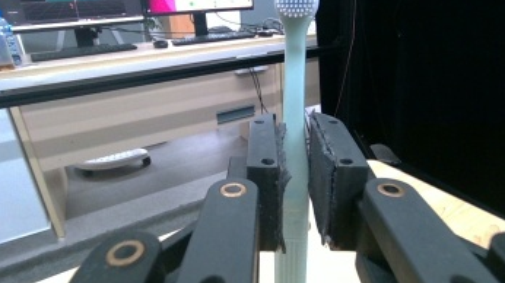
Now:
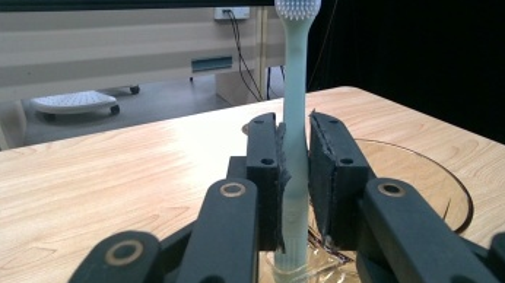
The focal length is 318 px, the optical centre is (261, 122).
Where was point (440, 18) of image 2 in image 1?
[454, 59]
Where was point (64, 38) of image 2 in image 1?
[102, 107]
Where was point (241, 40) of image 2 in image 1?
[261, 88]
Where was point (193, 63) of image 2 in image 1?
[218, 115]
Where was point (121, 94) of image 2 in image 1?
[152, 145]
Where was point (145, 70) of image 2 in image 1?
[174, 127]
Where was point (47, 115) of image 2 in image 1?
[85, 172]
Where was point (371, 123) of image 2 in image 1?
hidden
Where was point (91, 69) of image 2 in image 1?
[125, 131]
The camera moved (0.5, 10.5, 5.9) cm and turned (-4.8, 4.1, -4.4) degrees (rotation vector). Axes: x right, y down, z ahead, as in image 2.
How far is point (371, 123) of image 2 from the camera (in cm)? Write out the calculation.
In image 1: hidden, so can't triangulate
Estimated depth ≈ 45.1 cm
